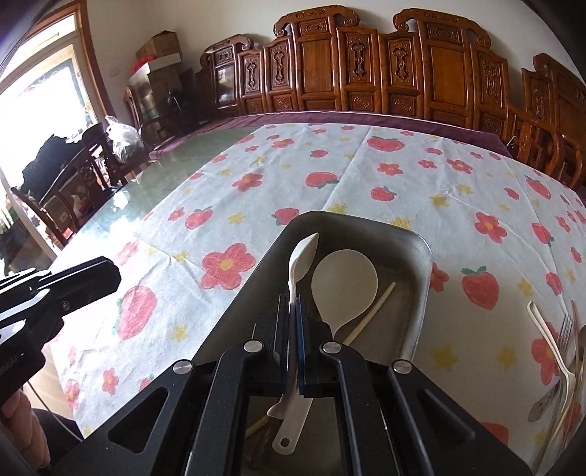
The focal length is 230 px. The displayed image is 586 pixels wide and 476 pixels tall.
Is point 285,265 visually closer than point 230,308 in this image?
No

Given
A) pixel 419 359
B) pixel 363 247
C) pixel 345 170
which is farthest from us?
pixel 345 170

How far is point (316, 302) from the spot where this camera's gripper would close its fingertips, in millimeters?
53

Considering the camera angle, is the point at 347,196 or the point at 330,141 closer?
the point at 347,196

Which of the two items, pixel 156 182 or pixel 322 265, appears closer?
pixel 322 265

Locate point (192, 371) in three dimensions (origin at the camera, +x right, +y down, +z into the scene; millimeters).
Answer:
(-34, 43, 63)

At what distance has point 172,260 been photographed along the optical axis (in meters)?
0.275

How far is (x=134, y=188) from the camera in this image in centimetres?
53.4

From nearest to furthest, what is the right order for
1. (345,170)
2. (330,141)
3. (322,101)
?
1. (345,170)
2. (330,141)
3. (322,101)

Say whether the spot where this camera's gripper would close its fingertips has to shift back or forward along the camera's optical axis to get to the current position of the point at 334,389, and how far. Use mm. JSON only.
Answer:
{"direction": "back", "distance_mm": 63}

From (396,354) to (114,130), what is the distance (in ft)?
6.893

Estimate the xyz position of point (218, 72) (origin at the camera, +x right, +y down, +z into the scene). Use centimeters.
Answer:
(-53.9, -129.5, 123.5)

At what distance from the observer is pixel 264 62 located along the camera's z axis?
1.060 metres

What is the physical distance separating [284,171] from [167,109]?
163.7 cm

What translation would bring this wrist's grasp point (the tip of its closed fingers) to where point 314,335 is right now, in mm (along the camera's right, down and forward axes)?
(9, 1, -39)

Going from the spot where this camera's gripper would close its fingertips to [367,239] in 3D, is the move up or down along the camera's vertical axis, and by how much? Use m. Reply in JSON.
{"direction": "up", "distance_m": 0.043}

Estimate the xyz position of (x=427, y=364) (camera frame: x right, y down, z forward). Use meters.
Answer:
(0.107, 0.092, 0.137)

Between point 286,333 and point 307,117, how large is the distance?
3.758 ft

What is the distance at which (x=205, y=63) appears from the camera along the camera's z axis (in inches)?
48.24

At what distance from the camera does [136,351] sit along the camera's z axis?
18.6 centimetres

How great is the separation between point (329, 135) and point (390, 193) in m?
0.267

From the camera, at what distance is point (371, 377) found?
2.70 inches

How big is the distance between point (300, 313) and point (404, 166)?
0.340 metres

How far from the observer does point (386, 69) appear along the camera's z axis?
788 millimetres

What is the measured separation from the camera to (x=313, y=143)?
454 millimetres

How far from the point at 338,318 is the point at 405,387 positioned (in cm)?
11.6

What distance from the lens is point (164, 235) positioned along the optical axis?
0.322m
